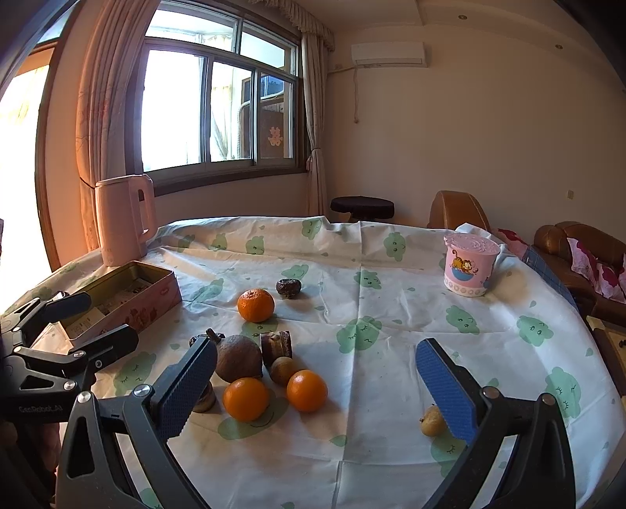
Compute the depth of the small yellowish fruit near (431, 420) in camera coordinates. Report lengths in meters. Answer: about 0.142 meters
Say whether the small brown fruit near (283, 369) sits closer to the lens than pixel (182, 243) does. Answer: yes
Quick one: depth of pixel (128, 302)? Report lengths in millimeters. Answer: about 238 millimeters
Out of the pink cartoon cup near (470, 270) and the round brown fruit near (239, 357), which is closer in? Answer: the round brown fruit
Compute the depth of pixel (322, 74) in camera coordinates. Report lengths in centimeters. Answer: about 192.6 centimeters
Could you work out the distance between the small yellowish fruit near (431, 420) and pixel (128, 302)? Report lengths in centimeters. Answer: about 35.0 centimeters
